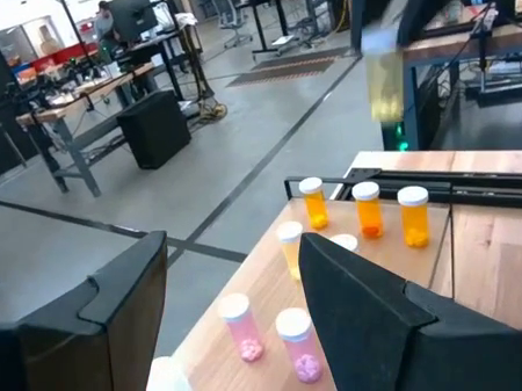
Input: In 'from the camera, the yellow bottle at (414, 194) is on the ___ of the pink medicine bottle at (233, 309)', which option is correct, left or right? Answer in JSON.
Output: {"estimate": "right"}
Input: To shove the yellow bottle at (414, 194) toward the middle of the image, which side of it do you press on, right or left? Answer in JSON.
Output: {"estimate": "right"}
